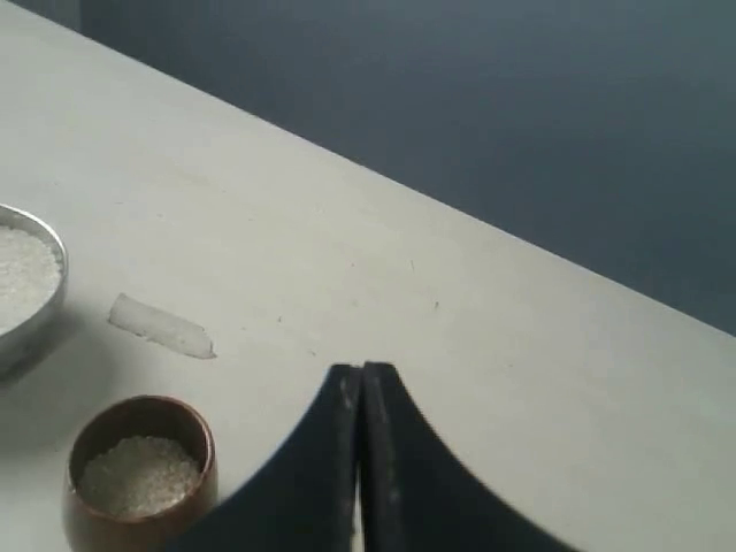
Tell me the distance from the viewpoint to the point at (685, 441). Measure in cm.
48.8

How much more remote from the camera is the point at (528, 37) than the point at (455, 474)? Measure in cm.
72.7

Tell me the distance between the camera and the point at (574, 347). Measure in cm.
54.4

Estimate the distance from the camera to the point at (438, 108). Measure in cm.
91.2

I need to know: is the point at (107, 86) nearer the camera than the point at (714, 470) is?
No

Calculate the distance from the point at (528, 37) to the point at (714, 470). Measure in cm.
58.9

